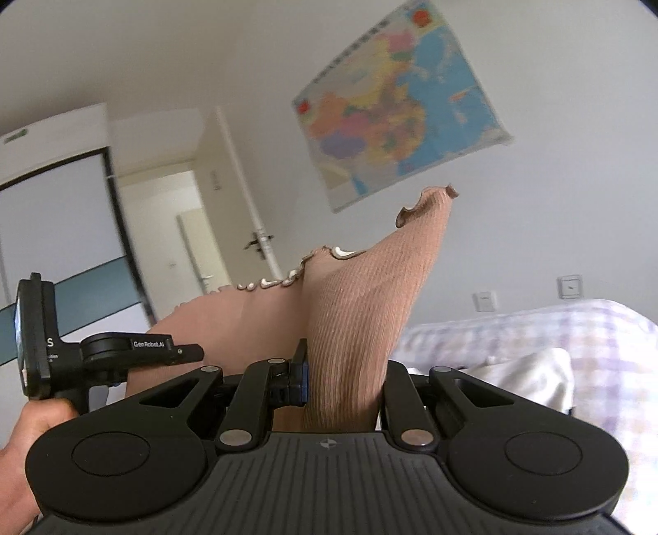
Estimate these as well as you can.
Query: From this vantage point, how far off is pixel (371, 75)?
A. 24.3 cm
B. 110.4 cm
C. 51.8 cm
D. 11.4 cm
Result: B
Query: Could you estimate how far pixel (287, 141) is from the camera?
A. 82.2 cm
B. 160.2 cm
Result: B
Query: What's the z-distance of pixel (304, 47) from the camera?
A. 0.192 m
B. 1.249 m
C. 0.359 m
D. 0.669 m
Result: B
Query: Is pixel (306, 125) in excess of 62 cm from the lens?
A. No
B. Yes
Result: B
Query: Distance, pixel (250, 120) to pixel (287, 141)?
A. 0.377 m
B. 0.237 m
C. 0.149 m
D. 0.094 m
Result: A
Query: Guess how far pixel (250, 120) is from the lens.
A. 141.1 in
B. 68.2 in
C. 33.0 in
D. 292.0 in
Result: B
